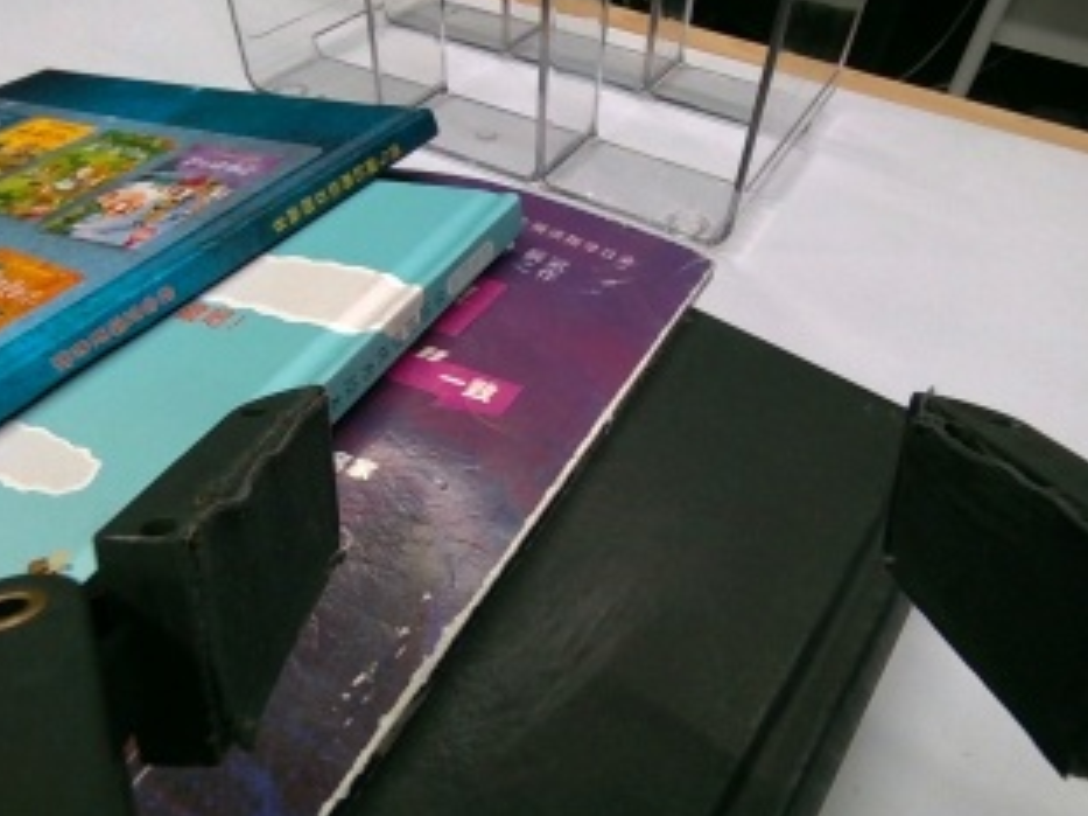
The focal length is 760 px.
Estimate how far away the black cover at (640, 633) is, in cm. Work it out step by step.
True span ~ 6.6 cm
Edge pixels: (523, 551), (833, 767)
Apparent span = sqrt((833 - 523)**2 + (767 - 551)**2) = 378 px
Distance from the camera = focal length * true span / apparent span = 760 * 6.6 / 378 = 13.3 cm
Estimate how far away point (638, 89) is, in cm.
36.6
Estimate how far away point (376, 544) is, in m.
0.139
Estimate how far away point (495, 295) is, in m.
0.189
